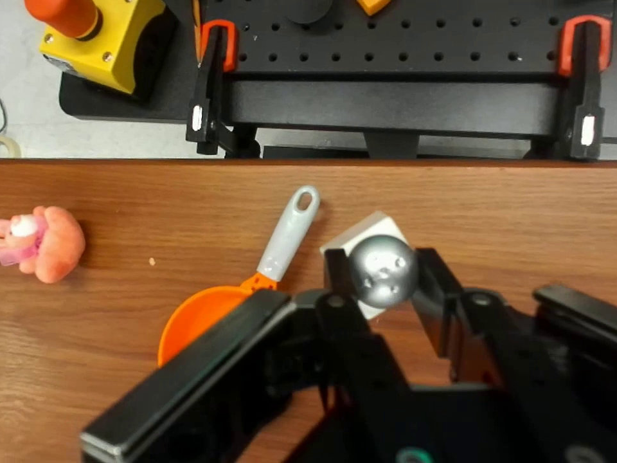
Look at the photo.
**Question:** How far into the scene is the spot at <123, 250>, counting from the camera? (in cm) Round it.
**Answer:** 35 centimeters

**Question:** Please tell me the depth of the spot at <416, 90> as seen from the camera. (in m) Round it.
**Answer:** 0.36 meters

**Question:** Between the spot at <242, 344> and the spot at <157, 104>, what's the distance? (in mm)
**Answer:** 350 millimeters

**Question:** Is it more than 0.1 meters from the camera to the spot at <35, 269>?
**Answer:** yes

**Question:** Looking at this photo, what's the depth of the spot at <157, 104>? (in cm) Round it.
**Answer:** 41 centimeters

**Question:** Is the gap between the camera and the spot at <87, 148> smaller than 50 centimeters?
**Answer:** no

